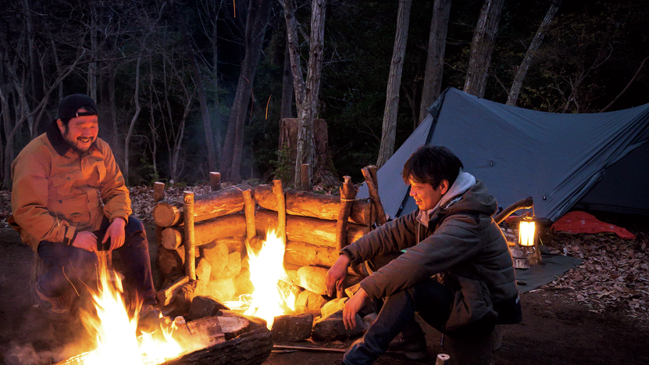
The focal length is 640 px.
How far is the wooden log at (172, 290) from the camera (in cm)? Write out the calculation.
Edges: (157, 300), (189, 280)
Real size ≈ 28.7 cm
Size in the image = √((189 - 157)² + (300 - 280)²) = 38 px
Distance from the camera = focal length × real size / size in the image = 640 × 28.7 / 38 = 483.4 cm
